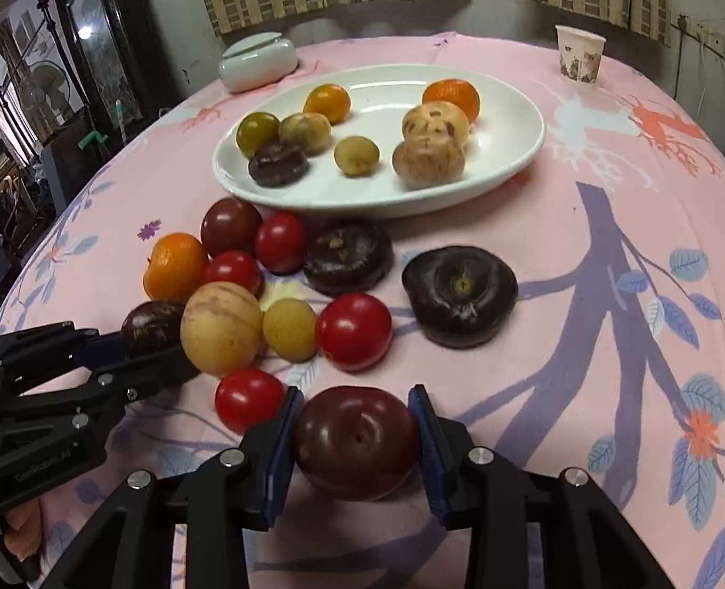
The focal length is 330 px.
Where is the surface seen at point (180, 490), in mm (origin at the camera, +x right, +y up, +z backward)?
(-47, -49, -63)

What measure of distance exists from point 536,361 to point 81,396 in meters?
0.18

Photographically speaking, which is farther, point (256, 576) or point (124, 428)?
point (124, 428)

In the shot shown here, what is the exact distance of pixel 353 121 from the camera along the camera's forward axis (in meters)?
0.27

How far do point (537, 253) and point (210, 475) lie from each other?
0.571ft

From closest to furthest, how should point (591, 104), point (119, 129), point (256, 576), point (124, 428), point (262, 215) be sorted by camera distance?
1. point (256, 576)
2. point (124, 428)
3. point (262, 215)
4. point (591, 104)
5. point (119, 129)

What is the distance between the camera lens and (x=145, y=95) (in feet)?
3.29

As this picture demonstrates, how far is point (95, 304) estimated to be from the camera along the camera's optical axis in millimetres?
197

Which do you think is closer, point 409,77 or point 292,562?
point 292,562

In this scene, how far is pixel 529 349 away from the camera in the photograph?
12.7 cm

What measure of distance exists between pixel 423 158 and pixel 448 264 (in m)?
0.07

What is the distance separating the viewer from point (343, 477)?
0.267 ft

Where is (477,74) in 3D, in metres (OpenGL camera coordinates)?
(0.110, 0.213, -0.249)

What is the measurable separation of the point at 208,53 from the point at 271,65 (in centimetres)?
105.0

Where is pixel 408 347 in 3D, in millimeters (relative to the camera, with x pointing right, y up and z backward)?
(20, -23, -139)

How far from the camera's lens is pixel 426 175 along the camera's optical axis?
169 millimetres

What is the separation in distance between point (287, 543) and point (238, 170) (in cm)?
24.1

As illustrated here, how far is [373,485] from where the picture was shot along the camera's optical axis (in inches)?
3.23

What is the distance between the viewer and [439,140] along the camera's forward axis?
0.540 ft

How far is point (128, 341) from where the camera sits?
0.420 ft

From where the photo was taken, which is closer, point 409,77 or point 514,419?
point 514,419

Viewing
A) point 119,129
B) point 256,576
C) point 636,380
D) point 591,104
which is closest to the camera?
point 256,576

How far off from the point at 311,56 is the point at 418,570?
69.3 centimetres
